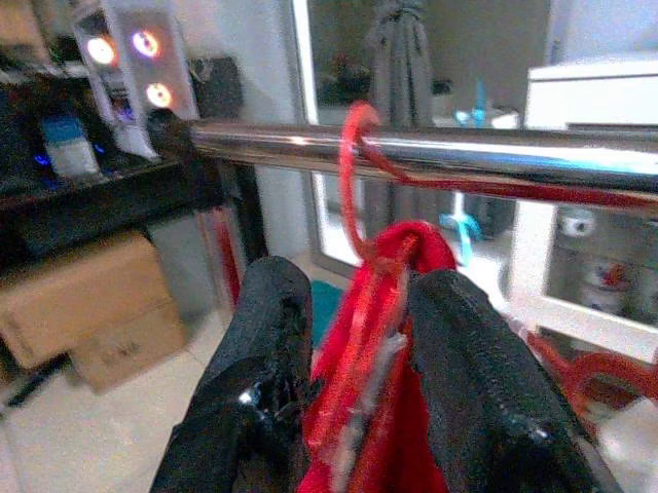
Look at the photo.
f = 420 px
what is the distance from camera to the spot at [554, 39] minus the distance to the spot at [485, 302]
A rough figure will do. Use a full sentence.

The range offset of the spot at [554, 39] beyond the spot at [485, 302] is 92 centimetres.

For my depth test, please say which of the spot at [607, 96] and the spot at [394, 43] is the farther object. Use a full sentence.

Of the spot at [607, 96] and the spot at [394, 43], the one sitting further away is the spot at [394, 43].

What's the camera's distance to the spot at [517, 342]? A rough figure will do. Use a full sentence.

From the lens, the spot at [517, 342] is about 7 centimetres away.

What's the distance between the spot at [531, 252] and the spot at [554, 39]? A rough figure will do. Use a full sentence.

The distance of the spot at [531, 252] from the spot at [554, 39] is about 61 centimetres.

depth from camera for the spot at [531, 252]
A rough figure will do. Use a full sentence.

From the viewpoint of this photo, the spot at [531, 252] is 74 centimetres away.

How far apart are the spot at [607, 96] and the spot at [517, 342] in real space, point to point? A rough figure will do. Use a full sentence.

A straight line from the spot at [607, 96] to the spot at [517, 342] would be 65 centimetres long.

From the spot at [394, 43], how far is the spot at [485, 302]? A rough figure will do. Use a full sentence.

The segment joining the spot at [394, 43] and the spot at [485, 302] has a length of 109 centimetres.

